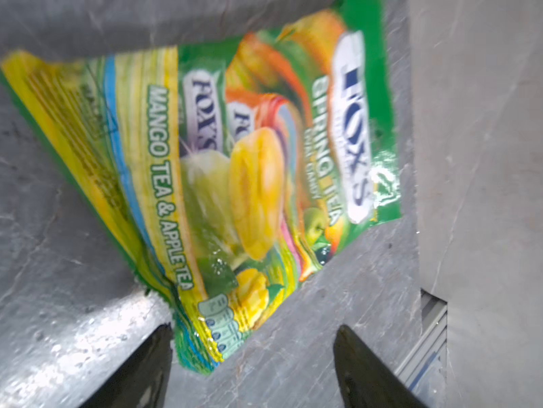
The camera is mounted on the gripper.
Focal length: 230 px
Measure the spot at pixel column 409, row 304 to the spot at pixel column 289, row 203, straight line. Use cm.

25.3cm.

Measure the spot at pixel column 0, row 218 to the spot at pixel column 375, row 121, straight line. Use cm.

17.6cm.

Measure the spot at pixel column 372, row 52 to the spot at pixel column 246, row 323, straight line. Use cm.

14.2cm.

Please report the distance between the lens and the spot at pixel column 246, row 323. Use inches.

4.1in.

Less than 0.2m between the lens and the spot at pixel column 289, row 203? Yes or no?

Yes.

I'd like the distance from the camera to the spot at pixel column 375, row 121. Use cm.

13.7cm.

